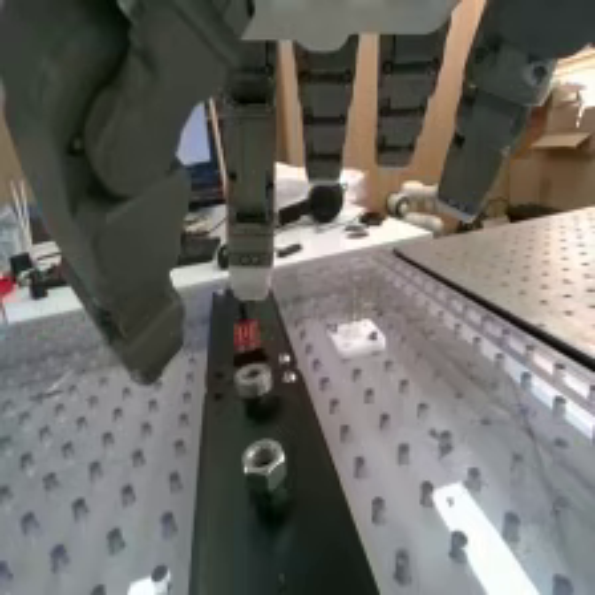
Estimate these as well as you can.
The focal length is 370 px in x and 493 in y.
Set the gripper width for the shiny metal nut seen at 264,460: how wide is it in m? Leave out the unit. 0.019
